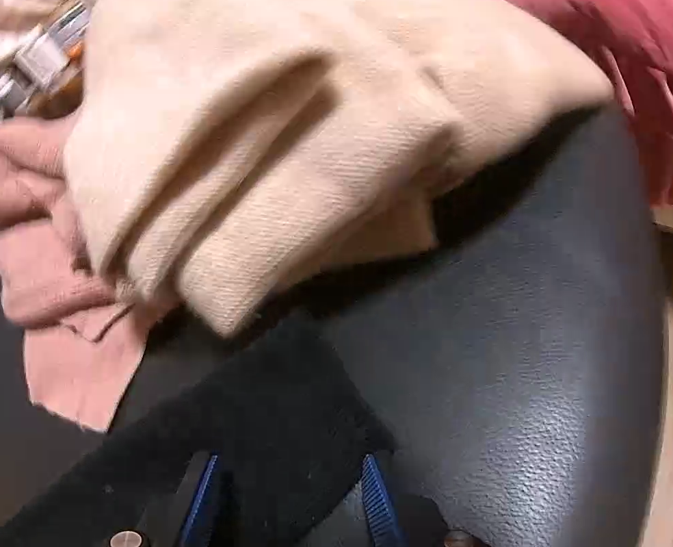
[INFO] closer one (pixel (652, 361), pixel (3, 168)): pixel (652, 361)
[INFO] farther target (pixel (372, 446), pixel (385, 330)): pixel (385, 330)
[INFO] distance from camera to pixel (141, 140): 14.2 centimeters
